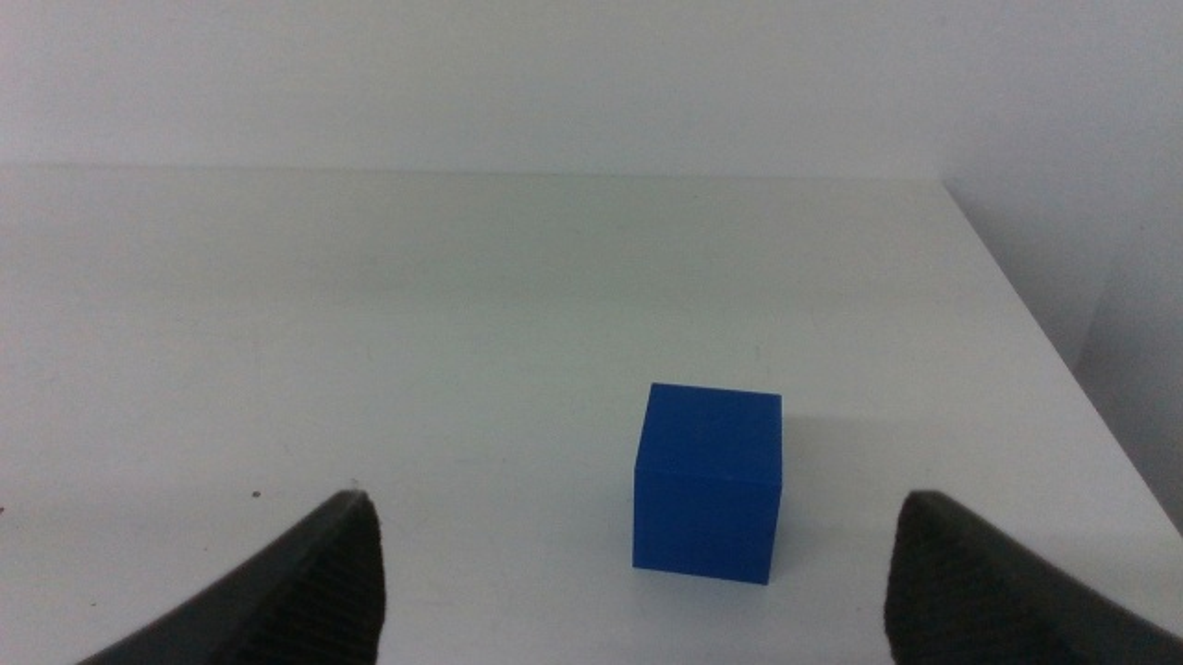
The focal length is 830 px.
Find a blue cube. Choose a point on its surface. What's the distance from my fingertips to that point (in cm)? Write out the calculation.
Where the fingertips would meet: at (638, 553), depth ≈ 11.9 cm
Blue cube: at (707, 483), depth ≈ 27.7 cm
Ahead = object depth - fingertip depth = 27.7 - 11.9 = 15.8 cm
Right of the fingertips ≈ 3.1 cm
Down from the fingertips ≈ 1.9 cm
Total distance = √(ahead² + right² + down²) = √(15.8² + 3.1² + 1.9²) = 16.2 cm
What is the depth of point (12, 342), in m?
0.427
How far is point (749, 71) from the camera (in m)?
0.587
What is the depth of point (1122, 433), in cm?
62.2
